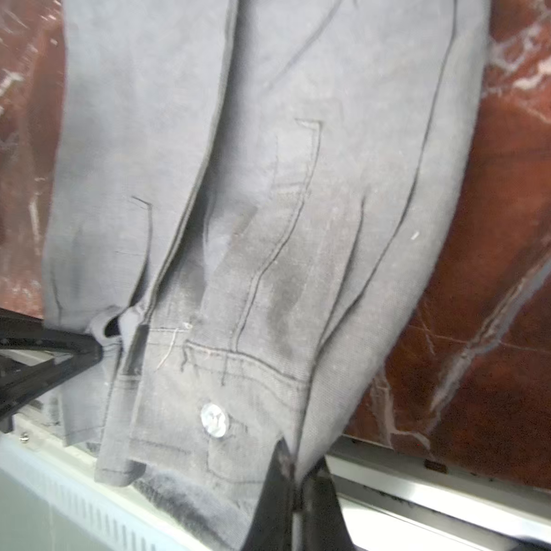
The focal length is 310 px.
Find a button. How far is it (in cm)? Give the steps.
Location: (215, 421)
Opposite edges: (204, 405), (224, 435)
Size in pixels = √((224 - 204)² + (435 - 405)²) = 36 px
Physical size ≈ 1.3 cm
Depth = focal length × physical size / size in pixels = 310 × 1.3 / 36 = 11.2 cm
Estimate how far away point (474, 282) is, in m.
0.120
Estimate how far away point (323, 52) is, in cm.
12.8
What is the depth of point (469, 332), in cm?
12.1
